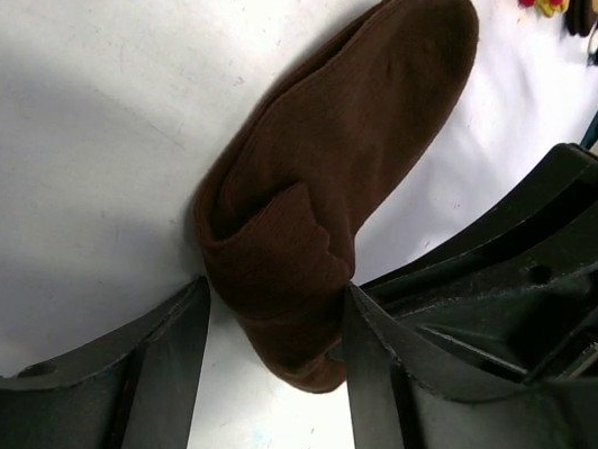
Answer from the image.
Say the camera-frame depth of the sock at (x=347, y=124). I'd say 0.166 m.
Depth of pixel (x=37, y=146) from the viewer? It's about 0.101 m away.
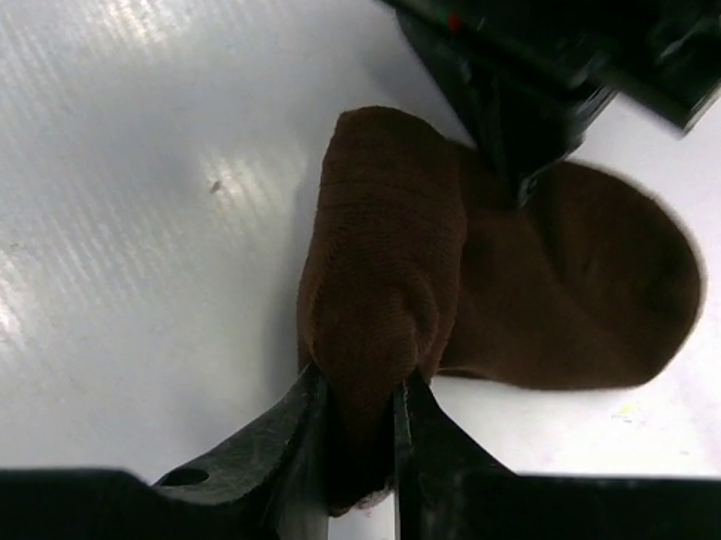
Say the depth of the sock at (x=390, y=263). I'd say 0.142 m.
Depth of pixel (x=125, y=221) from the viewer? It's about 0.161 m away.
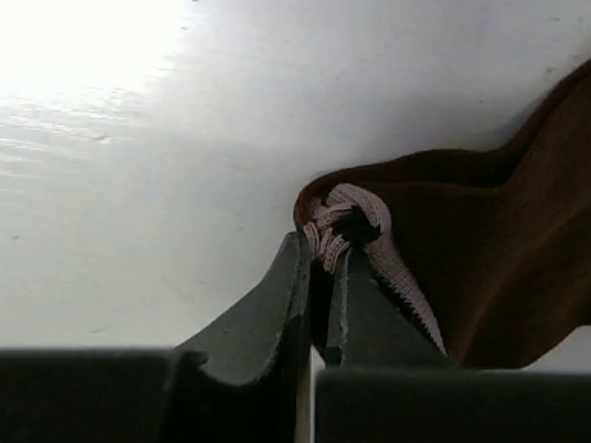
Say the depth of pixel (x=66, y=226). I'd say 0.158 m.
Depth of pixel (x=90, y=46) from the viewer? It's about 0.134 m away.
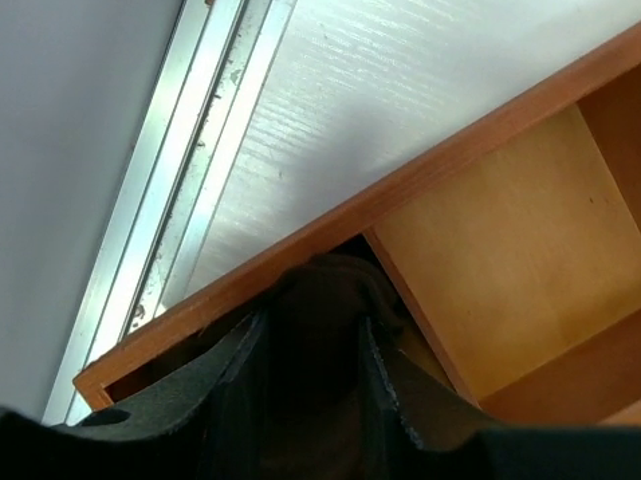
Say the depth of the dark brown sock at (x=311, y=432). I'd say 0.149 m.
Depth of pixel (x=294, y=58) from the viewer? It's about 0.175 m away.
